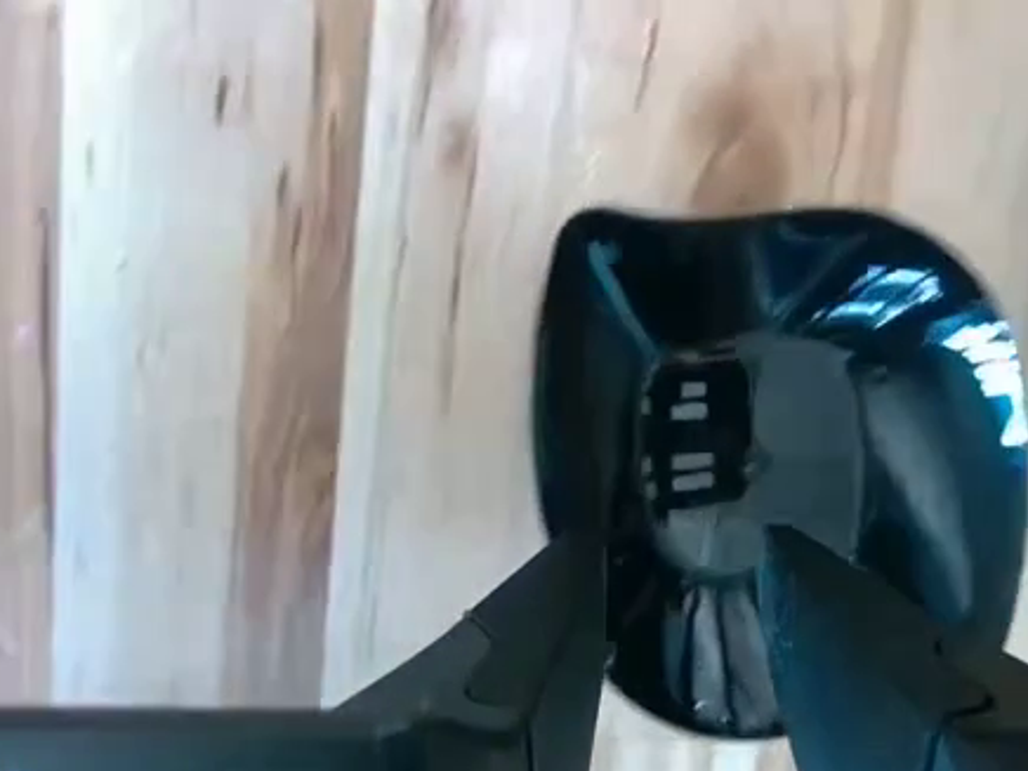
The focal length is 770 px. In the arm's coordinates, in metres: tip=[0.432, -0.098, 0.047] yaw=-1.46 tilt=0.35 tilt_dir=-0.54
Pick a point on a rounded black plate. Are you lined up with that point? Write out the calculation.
Rounded black plate: at (814, 449)
Where the gripper would land: (686, 554)
Offset right in the image ≈ 0.020 m
Offset up in the image ≈ 0.015 m
Image right, in the arm's axes = (cos(yaw), sin(yaw)) = (cos(-1.46), sin(-1.46)) = (0.111, -0.994)
Image up, in the arm's axes = (-sin(yaw), cos(yaw)) = (0.994, 0.111)
Move = offset right × image right + offset up × image up = 0.020 × (0.111, -0.994) + 0.015 × (0.994, 0.111) = (0.017, -0.018) m
New position = tip + move = (0.432, -0.098) + (0.017, -0.018) = (0.449, -0.116) m
Distance to move = √(0.017² + (-0.018)²) = 0.025 m
Lined up (within 0.02 m)? 0.025 ≥ 0.02, so no
